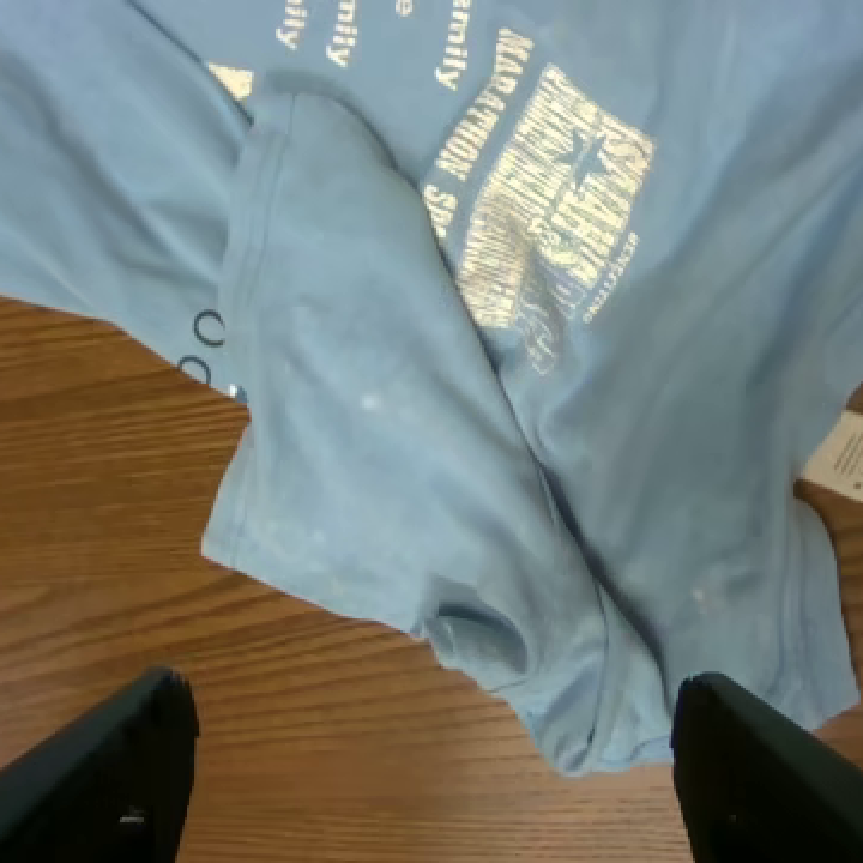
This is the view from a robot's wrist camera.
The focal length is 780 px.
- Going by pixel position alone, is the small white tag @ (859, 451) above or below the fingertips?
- above
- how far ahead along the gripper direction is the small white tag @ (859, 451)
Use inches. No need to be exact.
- 6 inches
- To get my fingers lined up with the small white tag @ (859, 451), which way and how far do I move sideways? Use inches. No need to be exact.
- right 5 inches
